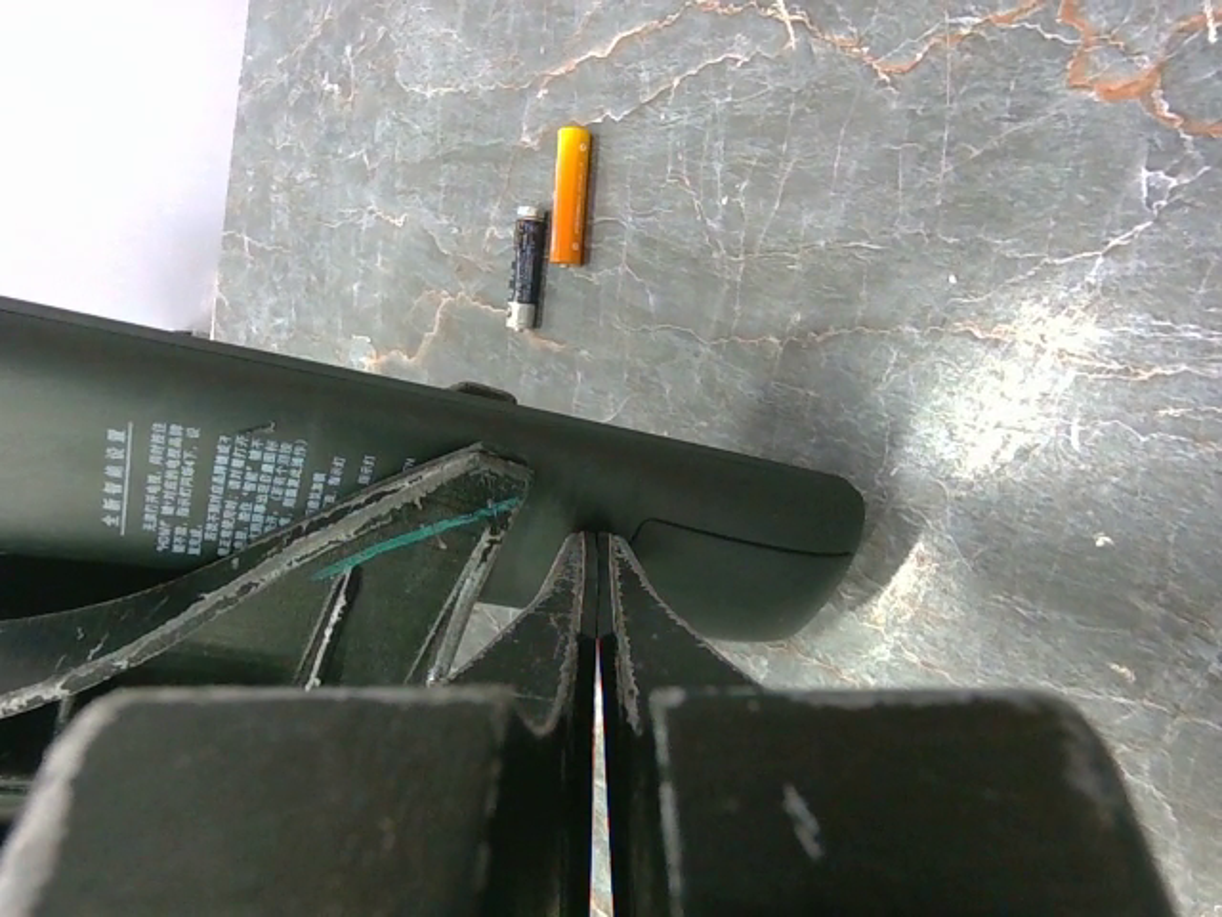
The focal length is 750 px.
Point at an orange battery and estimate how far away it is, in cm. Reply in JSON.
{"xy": [575, 142], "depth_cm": 23.7}
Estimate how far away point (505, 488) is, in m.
0.134
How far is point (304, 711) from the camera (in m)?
0.034
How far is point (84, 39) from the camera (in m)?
0.444
